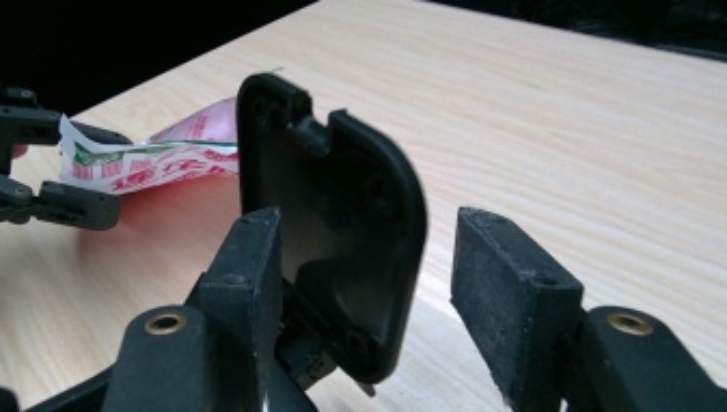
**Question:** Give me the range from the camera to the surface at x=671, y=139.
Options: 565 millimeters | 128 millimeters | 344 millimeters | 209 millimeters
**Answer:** 344 millimeters

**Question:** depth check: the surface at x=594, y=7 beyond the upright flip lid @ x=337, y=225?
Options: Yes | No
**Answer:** Yes

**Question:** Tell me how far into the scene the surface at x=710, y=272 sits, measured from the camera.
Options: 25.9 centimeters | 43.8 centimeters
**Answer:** 25.9 centimeters

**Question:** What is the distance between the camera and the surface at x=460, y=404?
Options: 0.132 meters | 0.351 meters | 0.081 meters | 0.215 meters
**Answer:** 0.215 meters

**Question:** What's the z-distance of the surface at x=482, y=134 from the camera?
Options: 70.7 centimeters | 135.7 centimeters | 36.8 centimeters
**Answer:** 36.8 centimeters

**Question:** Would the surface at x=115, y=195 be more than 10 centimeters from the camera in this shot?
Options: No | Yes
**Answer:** Yes

